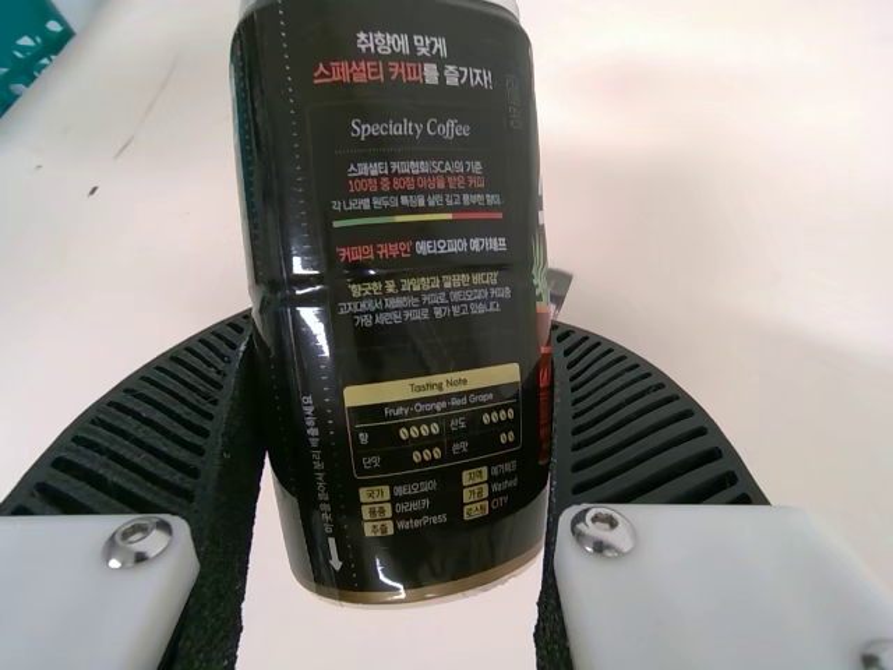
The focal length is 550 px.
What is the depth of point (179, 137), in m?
0.342
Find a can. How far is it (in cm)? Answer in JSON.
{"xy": [388, 152], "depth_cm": 8.9}
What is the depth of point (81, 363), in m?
0.282
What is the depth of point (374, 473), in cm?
9.2
